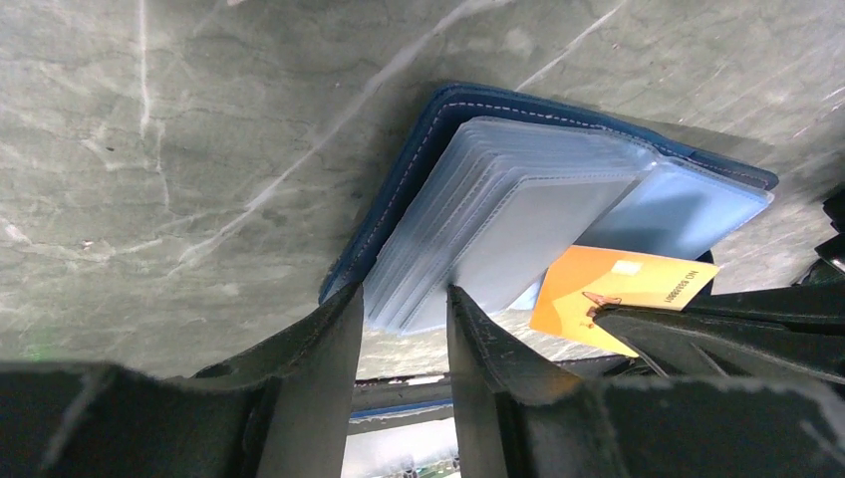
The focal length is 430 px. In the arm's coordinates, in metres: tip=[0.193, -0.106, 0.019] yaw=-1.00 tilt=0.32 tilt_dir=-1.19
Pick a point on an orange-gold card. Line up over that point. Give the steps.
Orange-gold card: at (597, 278)
Going straight down, the gripper lands at: (403, 292)
Error right in the picture ≈ 0.078 m
Error up in the picture ≈ -0.016 m (measured parallel to the ground, though from here the point appears above the landing spot)
Picture right, in the arm's axes = (cos(yaw), sin(yaw)) = (cos(-1.00), sin(-1.00)) = (0.540, -0.841)
Picture up, in the arm's axes = (-sin(yaw), cos(yaw)) = (0.841, 0.540)
Move = error right · picture right + error up · picture up = 0.078 · (0.540, -0.841) + (-0.016) · (0.841, 0.540) = (0.029, -0.074) m
Goal = tip + move = (0.193, -0.106) + (0.029, -0.074) = (0.222, -0.180) m
Distance to move = √(0.029² + (-0.074)²) = 0.079 m
Lined up before moving (within 0.02 m)? 0.079 ≥ 0.02, so no
